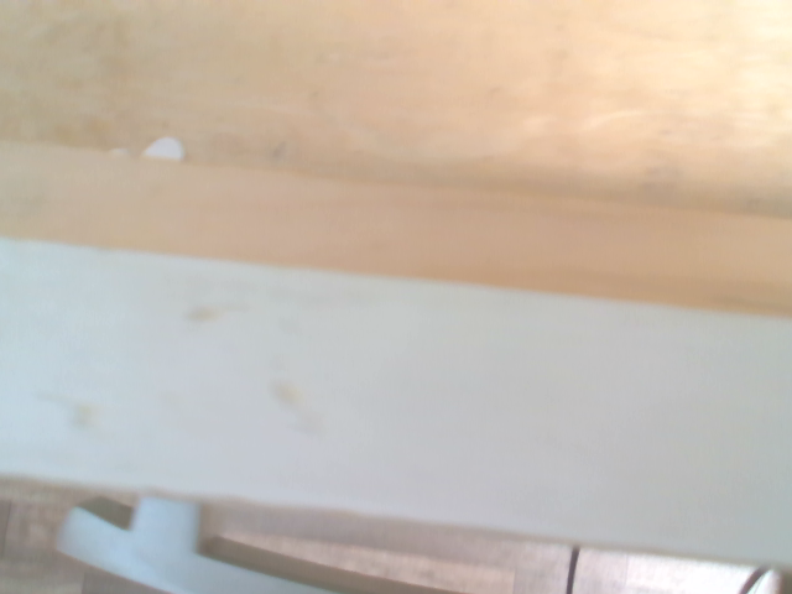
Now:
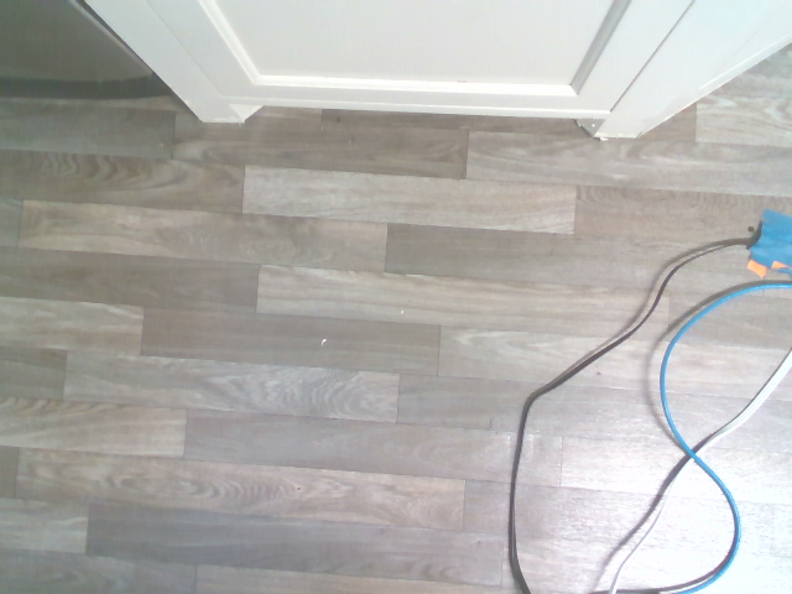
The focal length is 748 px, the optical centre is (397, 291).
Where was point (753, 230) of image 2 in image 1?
out of view
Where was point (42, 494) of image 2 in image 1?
[34, 553]
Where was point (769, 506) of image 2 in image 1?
out of view
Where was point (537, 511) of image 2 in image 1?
out of view
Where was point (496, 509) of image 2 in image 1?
out of view
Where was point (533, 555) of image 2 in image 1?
out of view
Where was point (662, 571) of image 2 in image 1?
out of view
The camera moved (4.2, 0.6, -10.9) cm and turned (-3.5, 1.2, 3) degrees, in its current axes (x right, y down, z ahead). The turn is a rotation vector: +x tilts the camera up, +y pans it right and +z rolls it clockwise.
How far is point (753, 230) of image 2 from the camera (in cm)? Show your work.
Same point in image 1: out of view, so can't triangulate
Depth ≈ 99.5 cm
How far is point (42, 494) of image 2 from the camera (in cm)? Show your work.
Same point in image 1: (34, 553)
Lens distortion: small
With the camera's turn undone = (34, 553) rotated by (3.5, -1.2, -3) degrees = (35, 524)
Shift in y = 524 - 494 = 30 px
Pixels from centre = 524 - 291 = 233 px
Depth = (focal length × move down - pixels from centre × move ahead) / shift = (748 × 0.6 - 233 × (-10.9)) / 30 = (448.8 - (-2539.7)) / 30 = 2988.5 / 30 = 99.6 cm
